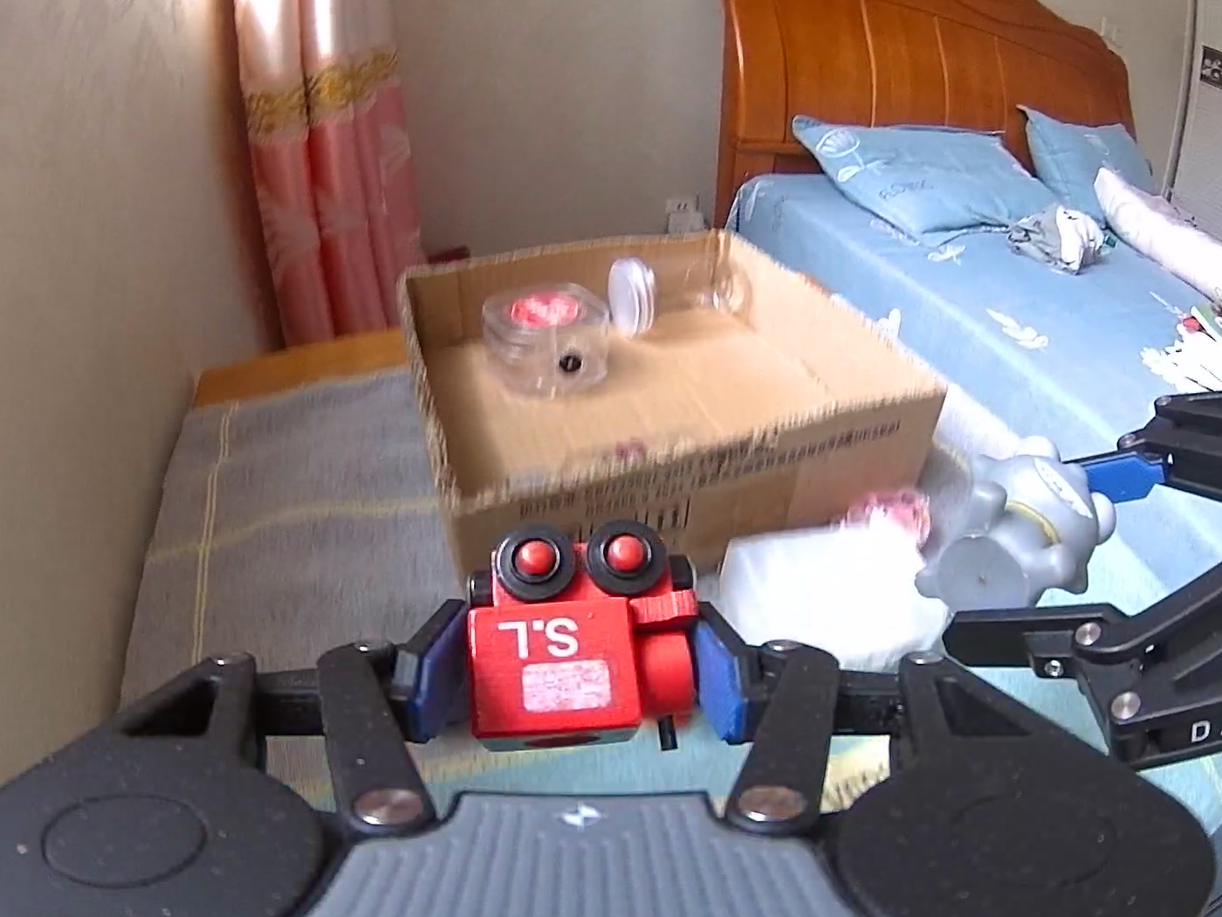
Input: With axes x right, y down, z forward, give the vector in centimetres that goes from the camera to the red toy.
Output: -0.1, 3.4, 12.8
